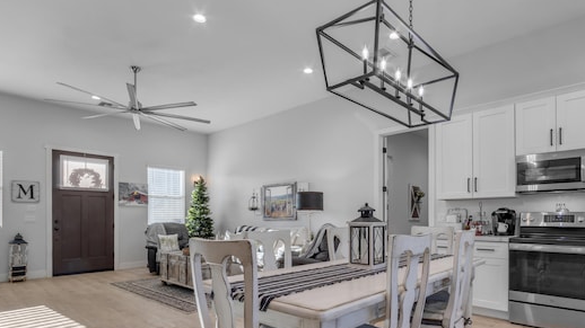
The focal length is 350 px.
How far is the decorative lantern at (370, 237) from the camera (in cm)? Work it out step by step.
Edges: (367, 202), (367, 265)
Actual span ≈ 38.8 cm
Span in pixels = 265 - 202 = 63 px
Distance = focal length · actual span / span in pixels = 350 · 38.8 / 63 = 215.6 cm
